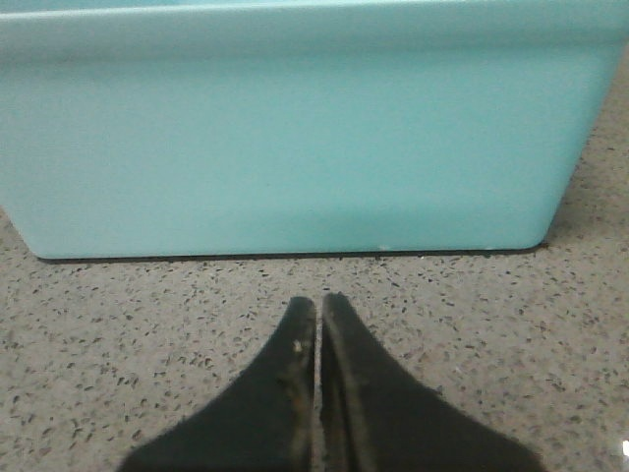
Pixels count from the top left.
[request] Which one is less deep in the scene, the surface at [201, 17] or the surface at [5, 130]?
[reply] the surface at [201, 17]
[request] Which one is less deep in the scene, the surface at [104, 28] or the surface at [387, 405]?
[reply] the surface at [387, 405]
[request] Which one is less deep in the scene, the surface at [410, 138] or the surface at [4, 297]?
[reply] the surface at [410, 138]
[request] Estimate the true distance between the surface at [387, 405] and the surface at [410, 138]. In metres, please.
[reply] approx. 0.110 m
